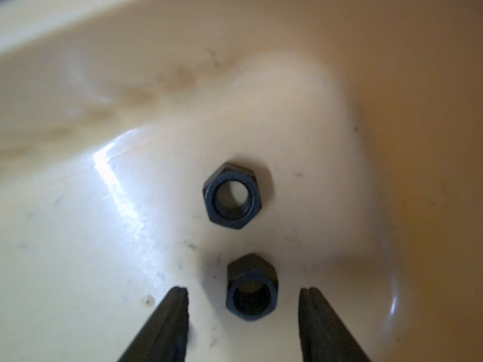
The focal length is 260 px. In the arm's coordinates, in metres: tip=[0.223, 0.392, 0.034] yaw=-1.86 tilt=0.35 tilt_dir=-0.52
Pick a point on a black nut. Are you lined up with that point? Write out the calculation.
Black nut: at (250, 289)
Going straight down, the gripper lands at: (233, 292)
Offset right in the image ~ 0.008 m
Offset up in the image ~ -0.003 m
Image right, in the arm's axes = (cos(yaw), sin(yaw)) = (cos(-1.86), sin(-1.86)) = (-0.285, -0.958)
Image up, in the arm's axes = (-sin(yaw), cos(yaw)) = (0.958, -0.285)
Move = offset right * image right + offset up * image up = 0.008 * (-0.285, -0.958) + (-0.003) * (0.958, -0.285) = (-0.005, -0.007) m
New position = tip + move = (0.223, 0.392) + (-0.005, -0.007) = (0.218, 0.385) m
Distance to move = sqrt((-0.005)**2 + (-0.007)**2) = 0.009 m
Lined up (within 0.02 m)? 0.009 < 0.02, so yes
